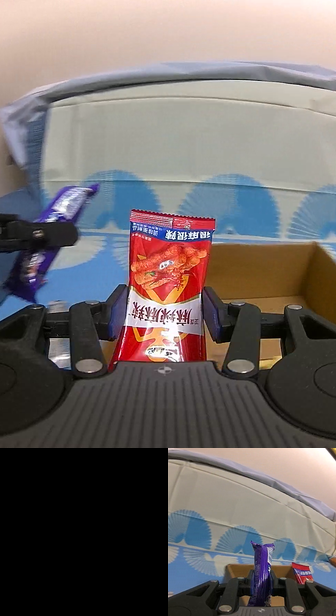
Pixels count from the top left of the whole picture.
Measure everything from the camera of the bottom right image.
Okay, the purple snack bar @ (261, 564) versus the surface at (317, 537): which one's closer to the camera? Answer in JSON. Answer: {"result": "purple snack bar @ (261, 564)"}
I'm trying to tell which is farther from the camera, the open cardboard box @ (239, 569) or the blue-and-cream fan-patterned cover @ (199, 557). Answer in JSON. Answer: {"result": "blue-and-cream fan-patterned cover"}
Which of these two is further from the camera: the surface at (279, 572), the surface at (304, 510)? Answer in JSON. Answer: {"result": "surface at (304, 510)"}
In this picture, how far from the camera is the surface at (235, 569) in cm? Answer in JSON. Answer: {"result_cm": 35.2}
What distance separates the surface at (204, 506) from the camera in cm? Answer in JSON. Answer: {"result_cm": 52.7}
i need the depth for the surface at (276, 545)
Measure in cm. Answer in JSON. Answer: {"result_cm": 76.0}
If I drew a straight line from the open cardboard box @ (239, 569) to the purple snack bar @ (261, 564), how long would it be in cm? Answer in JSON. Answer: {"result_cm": 23.9}
